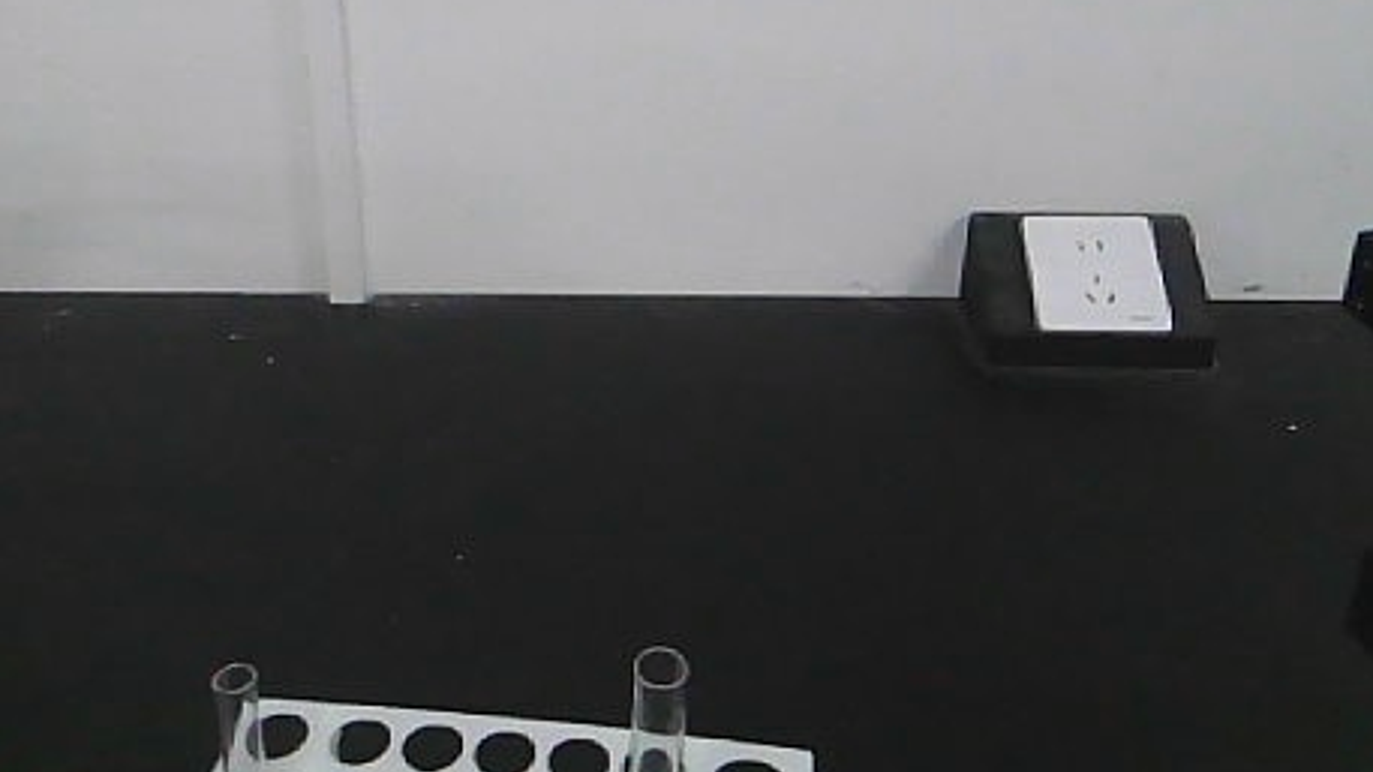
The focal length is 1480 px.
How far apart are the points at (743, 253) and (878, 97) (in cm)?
14.6
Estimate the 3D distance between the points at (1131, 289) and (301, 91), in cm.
56.4
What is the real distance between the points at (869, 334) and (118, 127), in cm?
53.1
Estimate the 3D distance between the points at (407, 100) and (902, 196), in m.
0.345
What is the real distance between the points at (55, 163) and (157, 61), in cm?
11.3
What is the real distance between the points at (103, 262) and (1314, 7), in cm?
84.5
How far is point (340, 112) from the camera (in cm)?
98.7
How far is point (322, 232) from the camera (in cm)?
103.3
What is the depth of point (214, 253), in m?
1.046
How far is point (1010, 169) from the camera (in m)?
1.008
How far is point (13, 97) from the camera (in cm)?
100.9
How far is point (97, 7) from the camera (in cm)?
97.6
